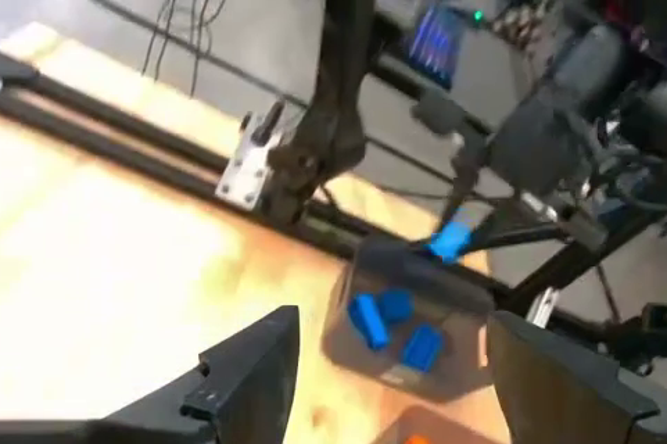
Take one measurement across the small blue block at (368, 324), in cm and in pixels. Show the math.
Actual size ≈ 6.8 cm
Edges: (357, 296), (379, 350)
Apparent size = sqrt((379 - 357)^2 + (350 - 296)^2) = 58 px
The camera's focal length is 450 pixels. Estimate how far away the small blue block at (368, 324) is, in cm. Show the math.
Distance from the camera = focal length * actual size / apparent size = 450 * 6.8 / 58 = 52.8 cm
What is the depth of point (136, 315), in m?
0.430
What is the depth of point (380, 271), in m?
0.609
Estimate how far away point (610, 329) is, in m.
0.745
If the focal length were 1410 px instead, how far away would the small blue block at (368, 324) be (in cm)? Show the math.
Distance from the camera = focal length * actual size / apparent size = 1410 * 6.8 / 58 = 165.3 cm
